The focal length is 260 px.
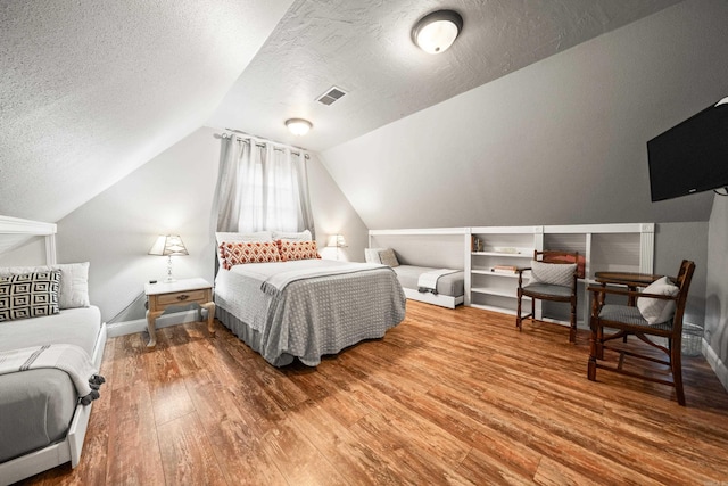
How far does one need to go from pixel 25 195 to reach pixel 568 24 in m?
3.52

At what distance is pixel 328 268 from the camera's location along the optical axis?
2682 mm

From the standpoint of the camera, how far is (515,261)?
366 centimetres

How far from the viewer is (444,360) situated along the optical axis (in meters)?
2.23

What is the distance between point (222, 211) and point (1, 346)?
2.30 metres

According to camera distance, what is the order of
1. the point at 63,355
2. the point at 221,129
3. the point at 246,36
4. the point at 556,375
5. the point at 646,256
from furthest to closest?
the point at 221,129, the point at 646,256, the point at 556,375, the point at 246,36, the point at 63,355

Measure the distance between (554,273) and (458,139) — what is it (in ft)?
6.08

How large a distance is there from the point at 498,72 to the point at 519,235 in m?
2.22

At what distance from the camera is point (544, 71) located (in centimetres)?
208

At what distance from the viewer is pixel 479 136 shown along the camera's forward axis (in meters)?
2.79

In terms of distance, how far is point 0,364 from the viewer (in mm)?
1104

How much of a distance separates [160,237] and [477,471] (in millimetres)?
3437

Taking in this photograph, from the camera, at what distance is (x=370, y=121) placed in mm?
3117

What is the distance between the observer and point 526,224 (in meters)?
3.44

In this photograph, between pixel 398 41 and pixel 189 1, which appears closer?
pixel 189 1

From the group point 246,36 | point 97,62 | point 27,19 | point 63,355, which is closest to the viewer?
point 27,19

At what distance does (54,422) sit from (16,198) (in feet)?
4.25

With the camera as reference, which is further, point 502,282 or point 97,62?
point 502,282

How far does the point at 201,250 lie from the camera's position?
335 cm

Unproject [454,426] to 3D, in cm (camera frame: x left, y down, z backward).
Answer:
(-51, 104, -146)

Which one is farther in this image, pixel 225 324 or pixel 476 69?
pixel 225 324

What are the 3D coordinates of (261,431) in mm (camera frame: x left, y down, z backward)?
(569, 1043, -1420)

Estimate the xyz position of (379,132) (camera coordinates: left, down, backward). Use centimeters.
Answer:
(-20, -146, -340)
